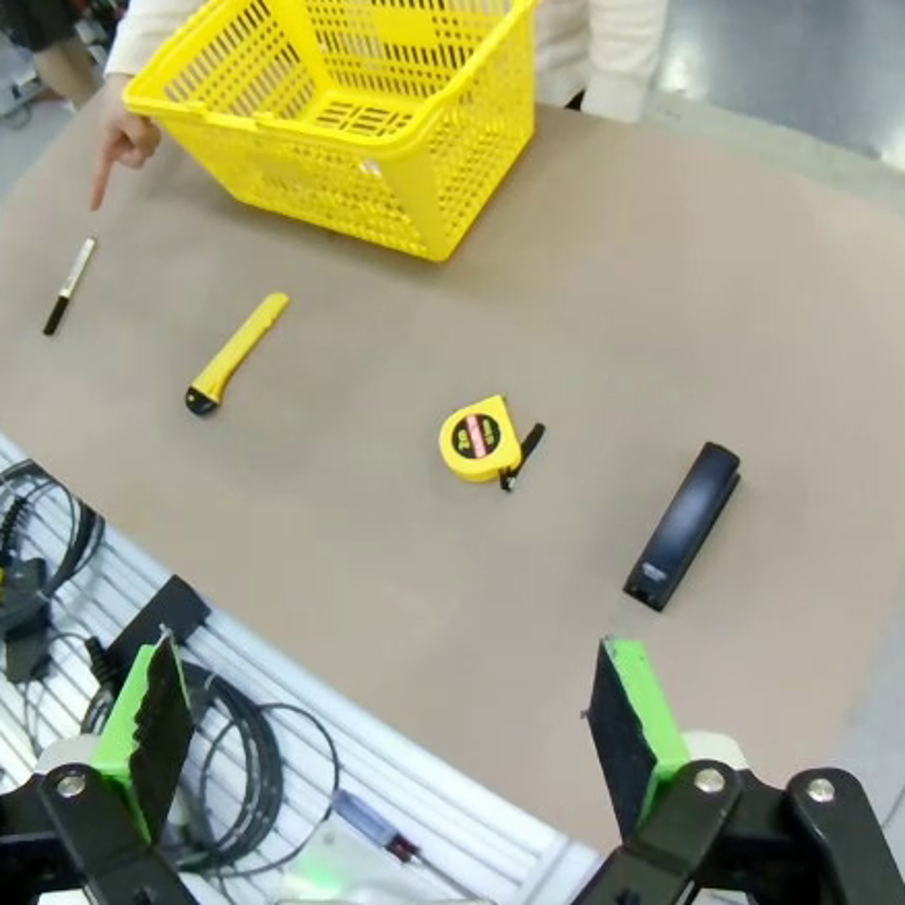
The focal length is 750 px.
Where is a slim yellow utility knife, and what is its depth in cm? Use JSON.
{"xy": [205, 393], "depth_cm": 70.3}
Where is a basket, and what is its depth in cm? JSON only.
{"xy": [352, 89], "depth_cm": 80.1}
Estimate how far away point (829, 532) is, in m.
0.453
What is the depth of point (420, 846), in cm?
55.4
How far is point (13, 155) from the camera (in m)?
2.671
